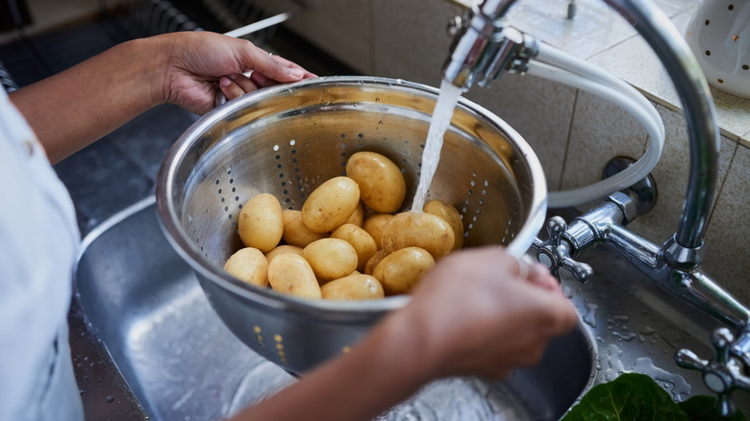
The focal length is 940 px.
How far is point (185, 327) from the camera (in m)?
0.886
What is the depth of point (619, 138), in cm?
80.1
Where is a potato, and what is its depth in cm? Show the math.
Location: (418, 234)
Edge pixels: (383, 230), (453, 236)
Size in pixels = √((453 − 383)² + (236 − 230)²) = 70 px
True size ≈ 5.0 cm
Depth = focal length × true size / size in pixels = 940 × 5.0 / 70 = 67.1 cm
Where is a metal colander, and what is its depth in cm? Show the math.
Location: (315, 155)
Edge pixels: (165, 230), (529, 149)
Size in pixels = √((529 − 165)² + (230 − 149)²) = 373 px
True size ≈ 27.3 cm
Depth = focal length × true size / size in pixels = 940 × 27.3 / 373 = 68.8 cm
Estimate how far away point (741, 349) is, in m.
0.605
